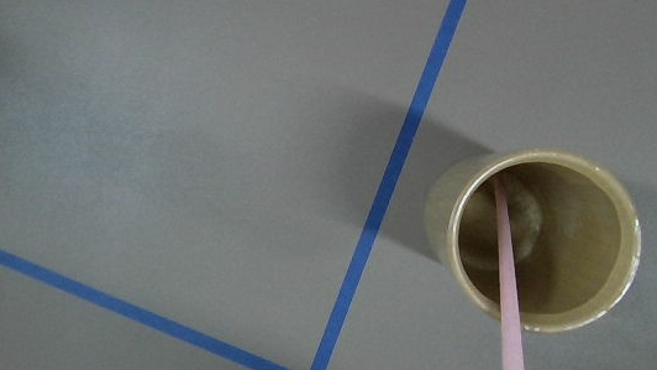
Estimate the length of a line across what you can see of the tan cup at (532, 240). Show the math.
Actual size ≈ 7.9 cm
Endpoints: (532, 150), (532, 329)
Apparent size = 329 − 150 = 179 px
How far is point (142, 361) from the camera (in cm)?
40.1
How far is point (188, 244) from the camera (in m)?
0.395
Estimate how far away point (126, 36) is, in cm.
39.7
